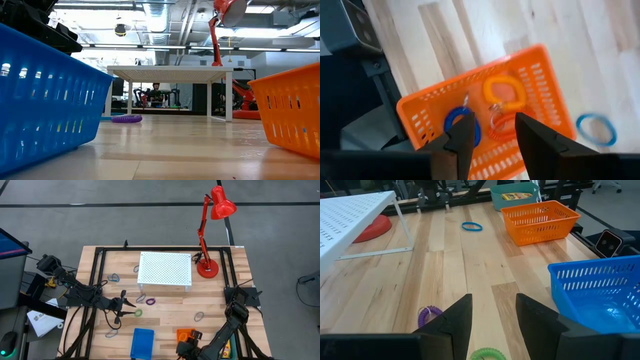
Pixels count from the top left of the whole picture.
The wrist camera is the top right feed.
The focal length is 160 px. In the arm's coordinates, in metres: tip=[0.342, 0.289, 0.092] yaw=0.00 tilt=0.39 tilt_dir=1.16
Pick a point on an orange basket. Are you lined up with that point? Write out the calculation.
Orange basket: at (547, 75)
Where the gripper would land: (475, 104)
Offset right in the image ≈ 0.069 m
Offset up in the image ≈ 0.035 m
Image right, in the arm's axes = (cos(yaw), sin(yaw)) = (cos(0.00), sin(0.00)) = (1.000, 0.000)
Image up, in the arm's axes = (-sin(yaw), cos(yaw)) = (0.000, 1.000)
Move = offset right · image right + offset up · image up = 0.069 · (1.000, 0.000) + 0.035 · (0.000, 1.000) = (0.069, 0.035) m
Target = tip + move = (0.342, 0.289) + (0.069, 0.035) = (0.411, 0.324) m
Distance to move = √(0.069² + 0.035²) = 0.077 m
Lined up (within 0.02 m)? 0.077 ≥ 0.02, so no
